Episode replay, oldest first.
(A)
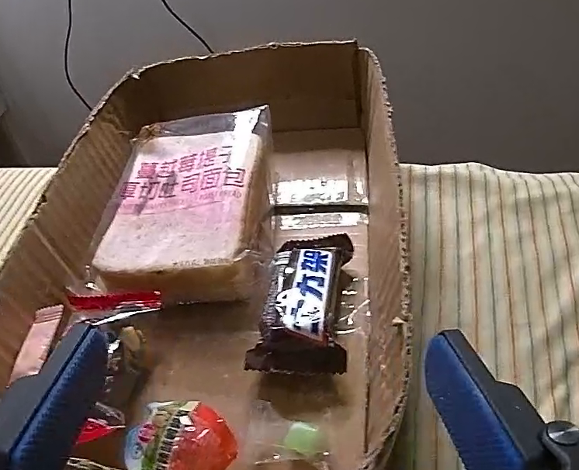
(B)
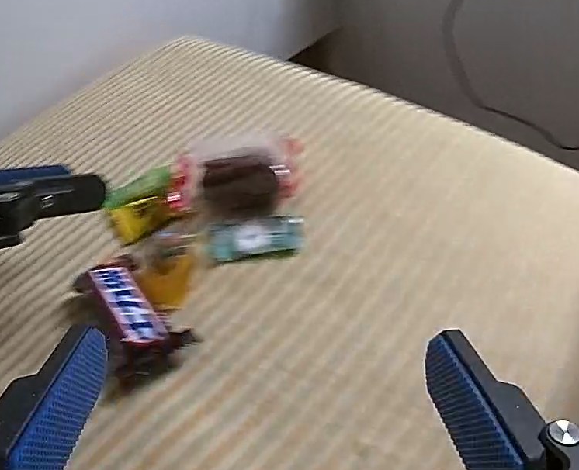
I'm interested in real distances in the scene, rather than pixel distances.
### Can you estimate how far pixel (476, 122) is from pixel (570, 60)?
0.169m

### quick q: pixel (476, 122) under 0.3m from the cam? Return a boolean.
false

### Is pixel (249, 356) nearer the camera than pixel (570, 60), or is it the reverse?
pixel (249, 356)

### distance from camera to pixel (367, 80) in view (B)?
0.731m

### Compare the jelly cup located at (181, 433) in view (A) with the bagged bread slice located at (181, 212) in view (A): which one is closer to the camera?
the jelly cup

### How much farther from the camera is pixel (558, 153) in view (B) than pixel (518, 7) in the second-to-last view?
0.100m

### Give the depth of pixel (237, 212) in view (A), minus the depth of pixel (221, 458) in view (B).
0.053m

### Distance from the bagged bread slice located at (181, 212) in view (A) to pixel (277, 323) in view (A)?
0.083m

